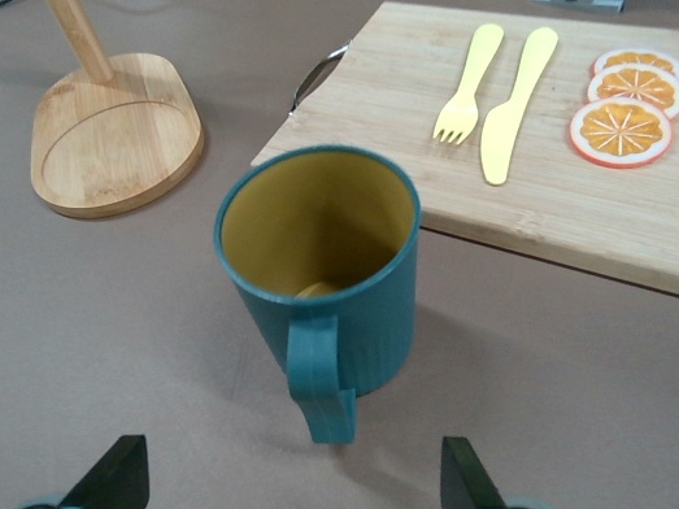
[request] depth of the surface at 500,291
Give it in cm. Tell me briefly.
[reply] Somewhere near 28.0 cm.
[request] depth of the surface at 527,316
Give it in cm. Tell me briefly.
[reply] Somewhere near 26.9 cm.
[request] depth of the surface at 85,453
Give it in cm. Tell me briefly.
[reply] Somewhere near 24.7 cm.
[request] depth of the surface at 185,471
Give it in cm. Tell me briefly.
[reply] Somewhere near 23.6 cm.
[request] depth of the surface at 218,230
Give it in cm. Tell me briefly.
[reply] Somewhere near 20.2 cm.
